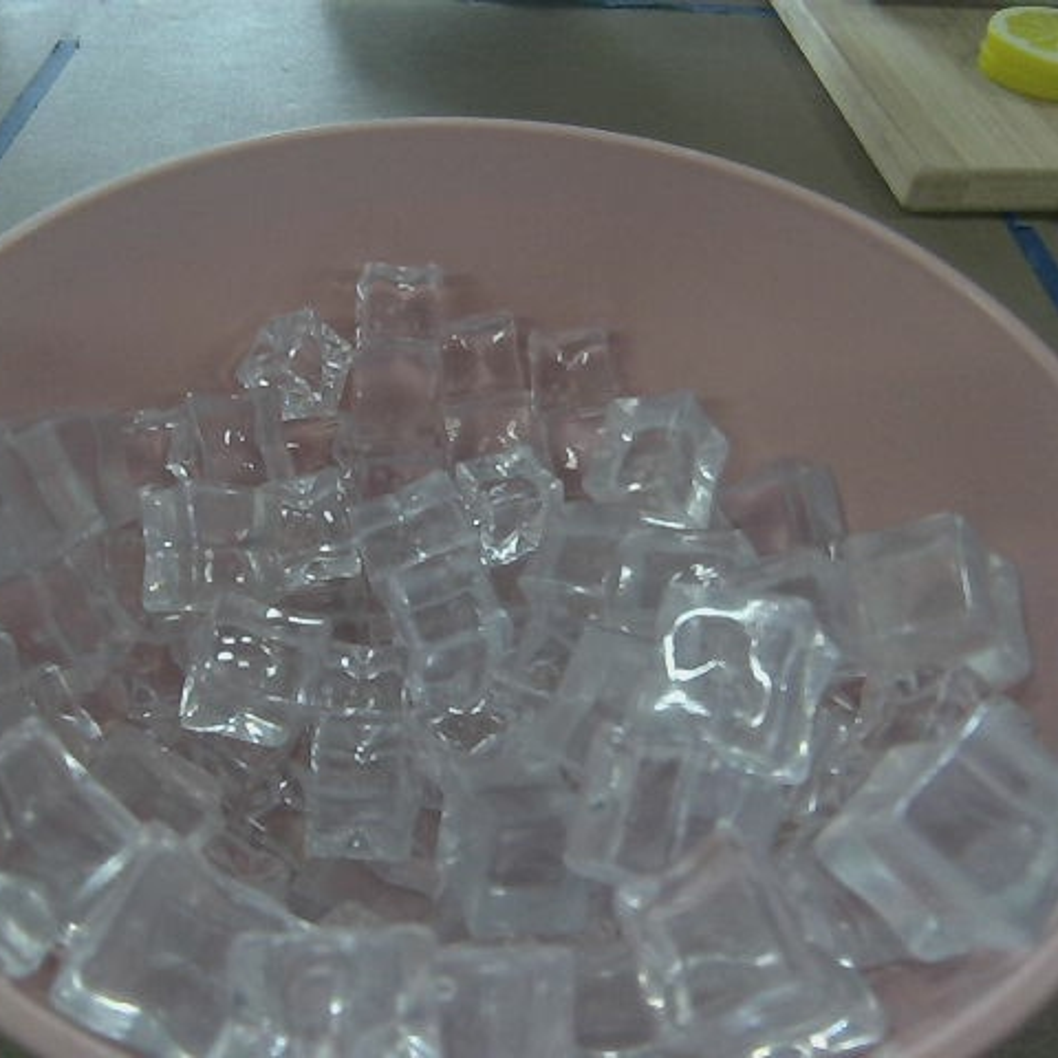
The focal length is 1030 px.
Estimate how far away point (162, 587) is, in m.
0.19
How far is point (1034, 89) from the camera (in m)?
0.42
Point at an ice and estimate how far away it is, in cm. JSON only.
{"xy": [966, 836], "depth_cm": 12.7}
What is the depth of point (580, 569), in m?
0.20
